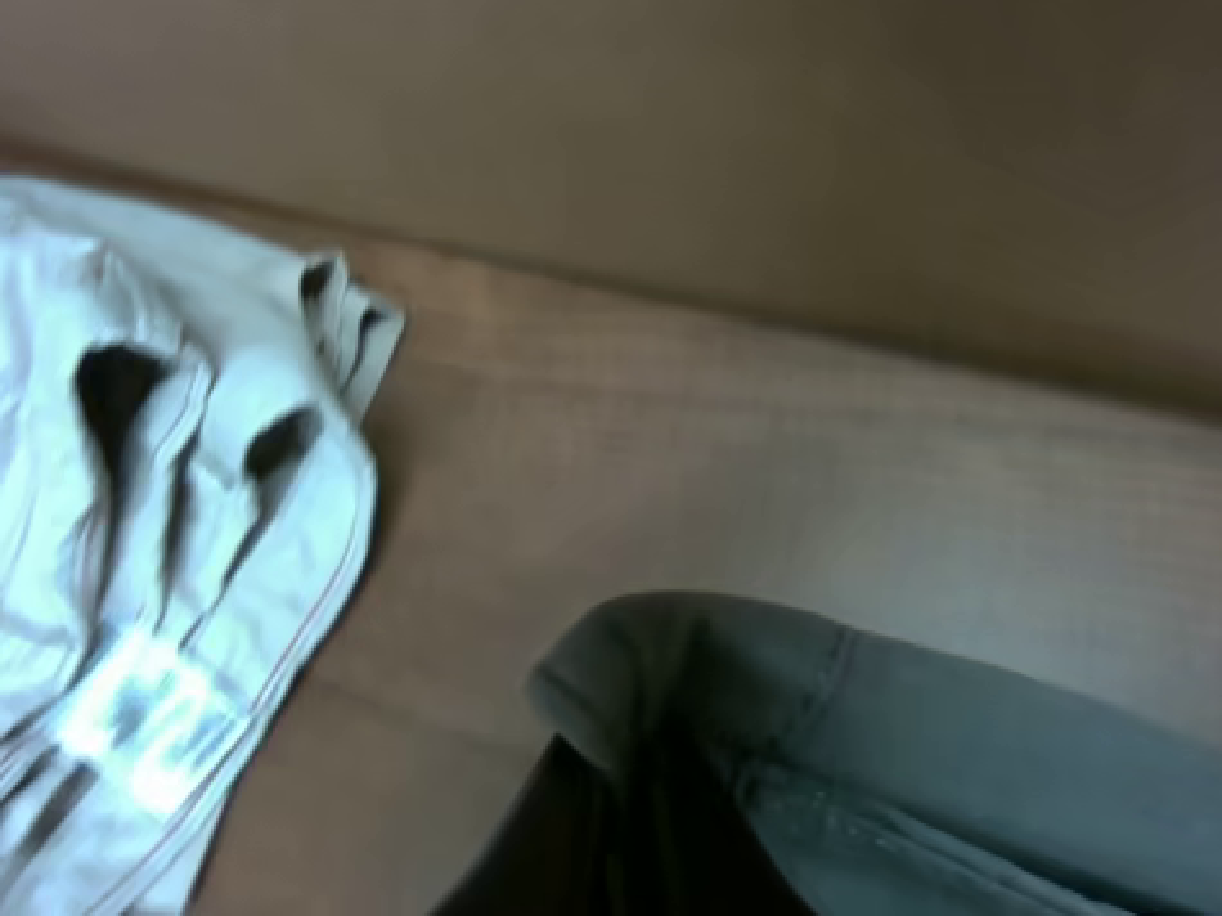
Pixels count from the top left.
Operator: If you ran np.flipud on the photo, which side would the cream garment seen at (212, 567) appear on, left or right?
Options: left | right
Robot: left
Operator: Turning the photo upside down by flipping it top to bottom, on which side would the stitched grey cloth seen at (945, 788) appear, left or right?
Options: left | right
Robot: right
